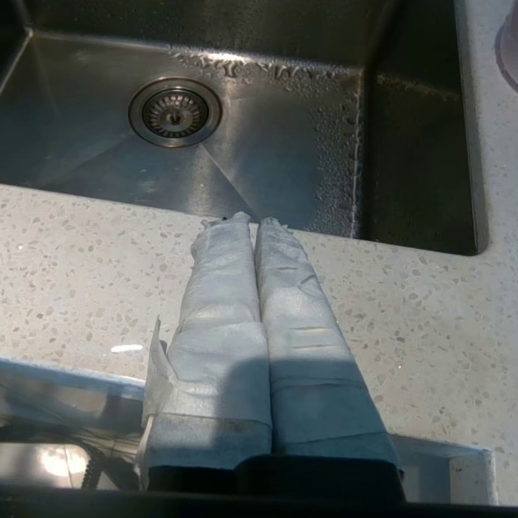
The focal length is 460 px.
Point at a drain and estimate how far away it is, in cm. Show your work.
Pixel: (175, 108)
Opposite edges: (129, 112), (220, 112)
Span in the image = 220 - 129 = 91 px
Physical span ≈ 11.1 cm
Depth = focal length × physical span / span in the image = 460 × 11.1 / 91 = 56.1 cm
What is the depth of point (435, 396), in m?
0.211
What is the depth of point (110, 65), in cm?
59.3
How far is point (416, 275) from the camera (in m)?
0.242
